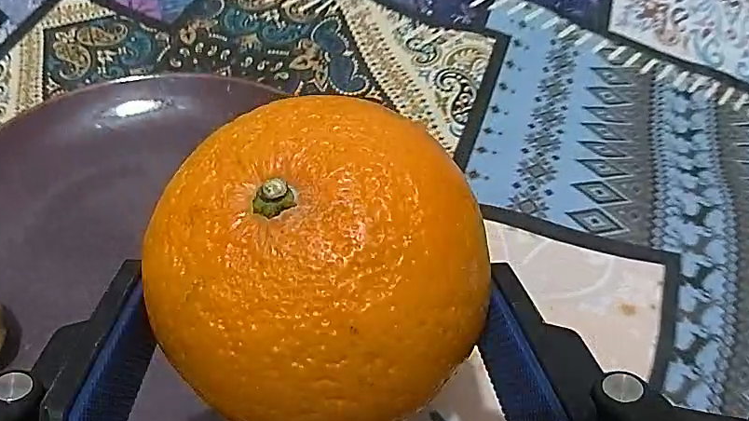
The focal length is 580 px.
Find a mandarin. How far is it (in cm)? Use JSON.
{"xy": [316, 256], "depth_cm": 8.5}
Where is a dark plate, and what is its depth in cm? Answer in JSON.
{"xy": [41, 214], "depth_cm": 20.5}
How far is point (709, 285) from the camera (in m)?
0.175
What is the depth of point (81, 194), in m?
0.212
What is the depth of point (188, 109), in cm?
23.6
